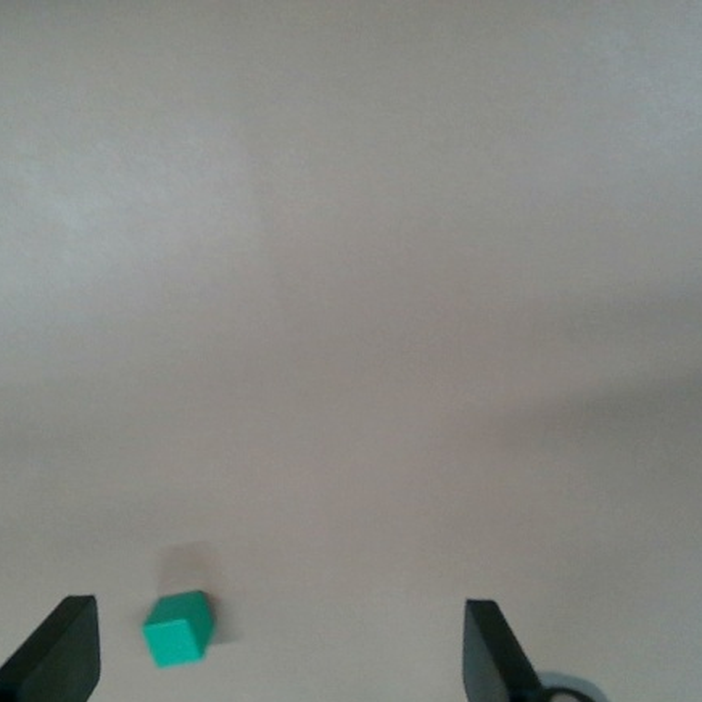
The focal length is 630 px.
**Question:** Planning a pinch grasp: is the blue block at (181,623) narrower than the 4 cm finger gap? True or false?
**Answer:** False.

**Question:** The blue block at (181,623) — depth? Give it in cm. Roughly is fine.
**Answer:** I'd estimate 60 cm.

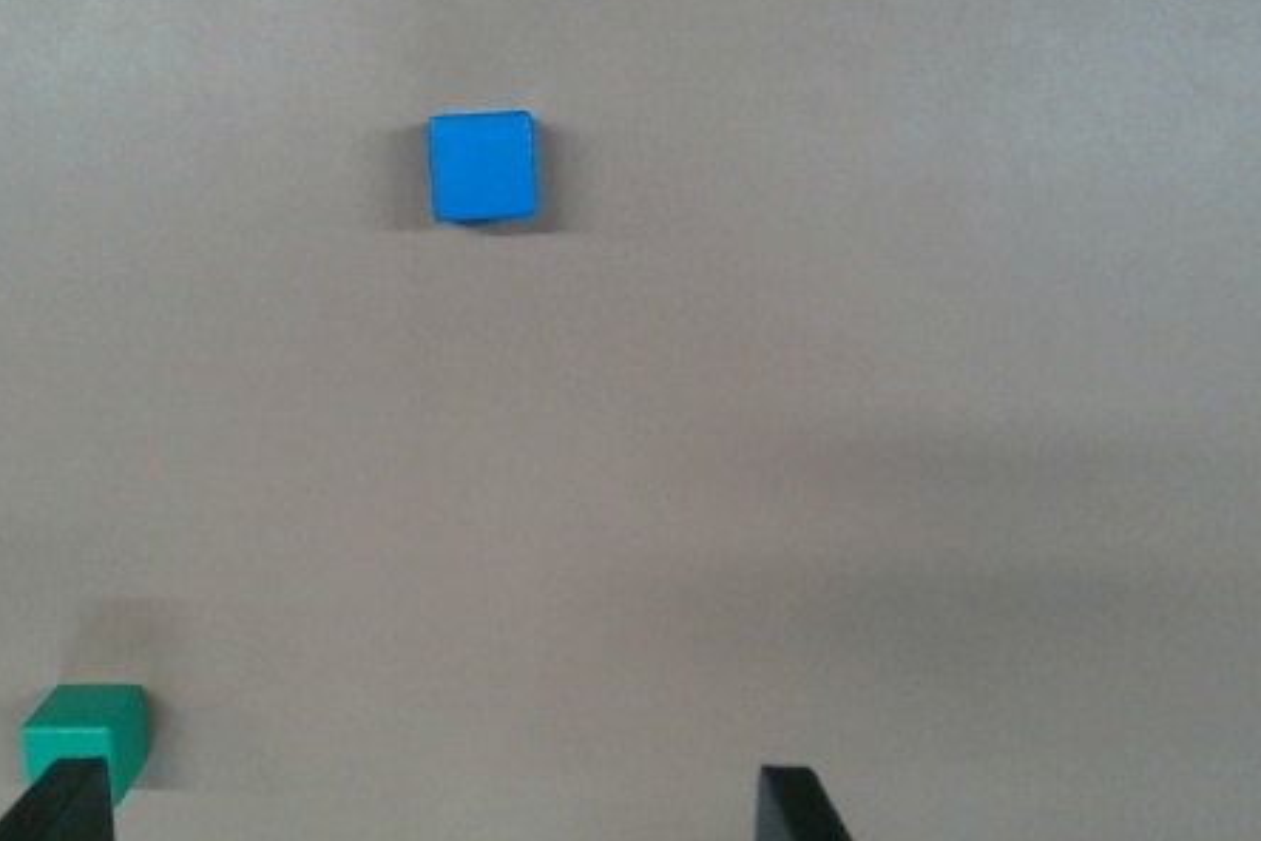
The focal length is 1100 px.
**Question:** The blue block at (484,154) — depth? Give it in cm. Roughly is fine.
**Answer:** I'd estimate 52 cm.

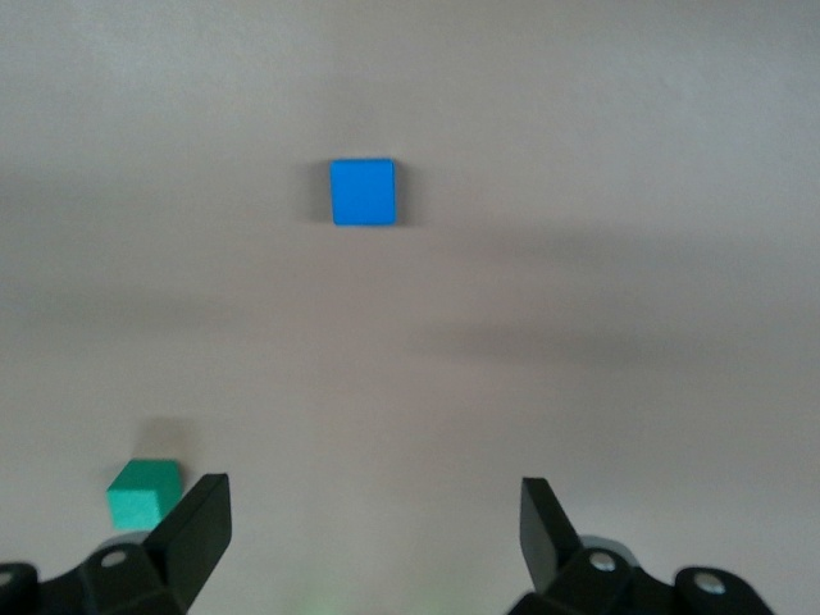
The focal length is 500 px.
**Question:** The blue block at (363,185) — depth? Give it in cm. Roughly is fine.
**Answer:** I'd estimate 39 cm.

